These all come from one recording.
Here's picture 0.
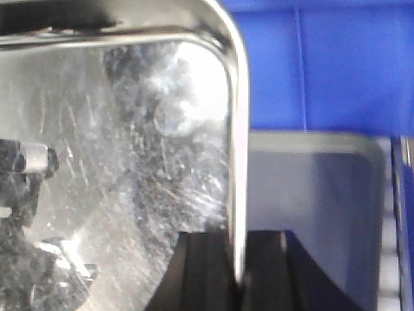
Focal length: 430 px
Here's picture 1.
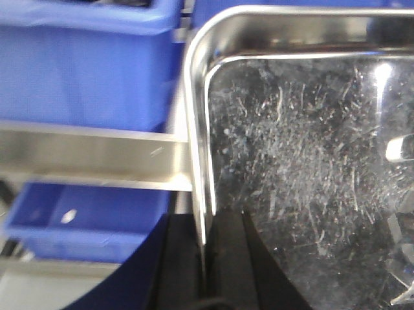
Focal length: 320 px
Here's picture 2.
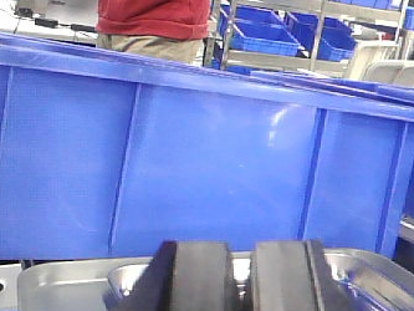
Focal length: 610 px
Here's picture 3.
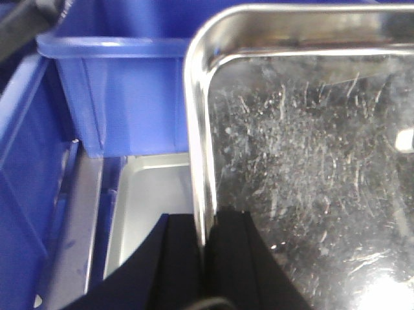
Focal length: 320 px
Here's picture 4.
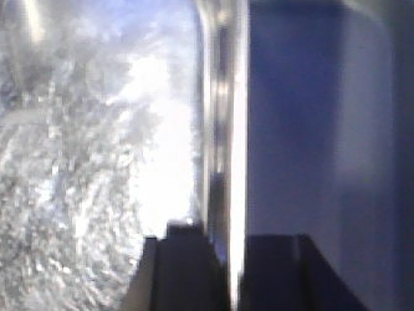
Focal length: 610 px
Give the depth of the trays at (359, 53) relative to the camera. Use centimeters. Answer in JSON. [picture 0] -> {"estimate_cm": 34.0}
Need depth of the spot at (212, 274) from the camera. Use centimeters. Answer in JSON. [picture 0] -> {"estimate_cm": 9.5}
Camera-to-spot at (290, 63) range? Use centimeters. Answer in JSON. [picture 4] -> {"estimate_cm": 23.1}
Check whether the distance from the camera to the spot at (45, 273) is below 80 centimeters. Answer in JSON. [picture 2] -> {"estimate": true}
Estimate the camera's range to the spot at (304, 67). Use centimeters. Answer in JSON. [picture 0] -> {"estimate_cm": 36.2}
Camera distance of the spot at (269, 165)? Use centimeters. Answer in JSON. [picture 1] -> {"estimate_cm": 15.2}
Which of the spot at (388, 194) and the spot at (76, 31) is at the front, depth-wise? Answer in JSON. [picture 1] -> {"estimate": "spot at (388, 194)"}
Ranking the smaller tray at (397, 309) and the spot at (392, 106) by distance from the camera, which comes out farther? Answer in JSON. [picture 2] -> {"estimate": "spot at (392, 106)"}
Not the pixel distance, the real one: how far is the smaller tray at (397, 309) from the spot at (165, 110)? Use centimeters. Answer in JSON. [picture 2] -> {"estimate_cm": 27.0}
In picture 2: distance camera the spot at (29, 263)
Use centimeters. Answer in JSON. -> {"estimate_cm": 52.1}
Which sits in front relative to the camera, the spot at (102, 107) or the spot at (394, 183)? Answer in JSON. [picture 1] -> {"estimate": "spot at (394, 183)"}
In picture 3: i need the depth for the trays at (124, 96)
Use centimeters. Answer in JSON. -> {"estimate_cm": 36.5}
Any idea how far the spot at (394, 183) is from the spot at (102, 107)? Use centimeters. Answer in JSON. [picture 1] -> {"estimate_cm": 31.2}
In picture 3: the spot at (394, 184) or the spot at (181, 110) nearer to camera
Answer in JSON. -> {"estimate": "spot at (394, 184)"}
